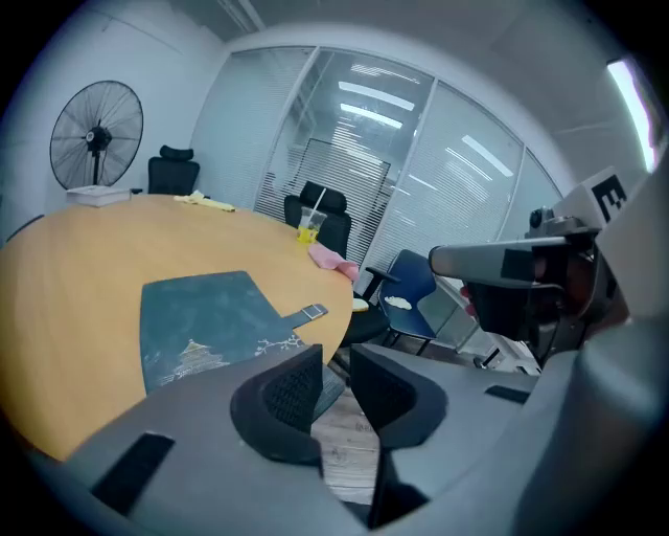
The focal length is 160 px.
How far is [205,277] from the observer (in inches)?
7.11

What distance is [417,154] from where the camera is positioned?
3.220ft

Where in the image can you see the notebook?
(204, 326)

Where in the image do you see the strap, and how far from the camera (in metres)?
[310, 313], 0.229 metres

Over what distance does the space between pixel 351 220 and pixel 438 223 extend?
71.9cm

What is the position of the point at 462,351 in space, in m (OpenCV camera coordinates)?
(1.501, 0.989, 1.429)

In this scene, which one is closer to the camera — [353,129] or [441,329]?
[353,129]

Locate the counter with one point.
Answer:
[85,263]

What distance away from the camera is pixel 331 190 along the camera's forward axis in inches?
41.13

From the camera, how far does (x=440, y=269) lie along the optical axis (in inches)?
4.53

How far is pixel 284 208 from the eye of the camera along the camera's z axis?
916 millimetres

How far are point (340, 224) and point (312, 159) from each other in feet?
1.966

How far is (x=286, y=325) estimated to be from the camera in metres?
0.174

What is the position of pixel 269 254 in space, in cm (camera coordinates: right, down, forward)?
(-16.0, -3.1, 36.3)

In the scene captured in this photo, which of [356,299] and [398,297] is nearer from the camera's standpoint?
[356,299]

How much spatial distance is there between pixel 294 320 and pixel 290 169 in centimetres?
133.1

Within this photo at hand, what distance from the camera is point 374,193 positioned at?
1.147 meters

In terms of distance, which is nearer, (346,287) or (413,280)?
(346,287)

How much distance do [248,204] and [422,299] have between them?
5.821 ft

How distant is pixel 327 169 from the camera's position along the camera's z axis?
1127 millimetres
